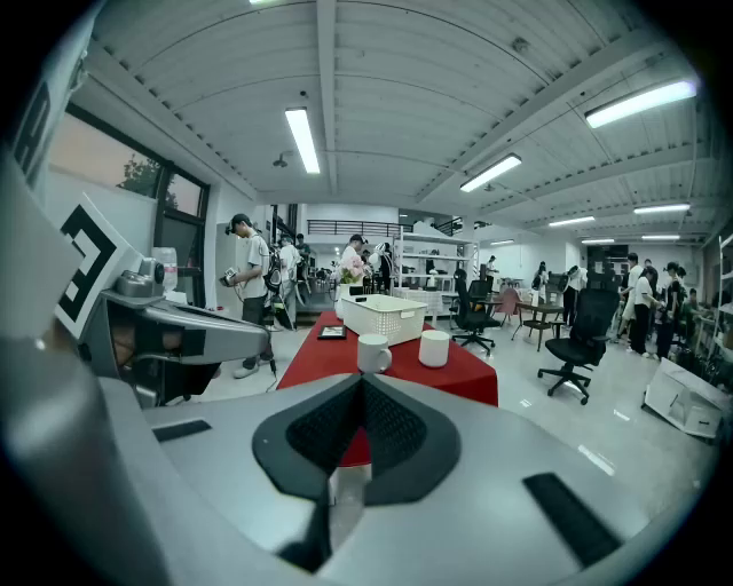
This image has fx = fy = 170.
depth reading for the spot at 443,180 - 2.57 metres.
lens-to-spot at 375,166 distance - 2.56 metres.
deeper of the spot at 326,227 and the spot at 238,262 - The spot at 326,227.
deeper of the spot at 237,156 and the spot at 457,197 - The spot at 457,197.
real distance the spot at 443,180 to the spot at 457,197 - 0.96 metres.
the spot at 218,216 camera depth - 2.28 metres.
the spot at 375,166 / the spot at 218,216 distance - 2.82 metres.
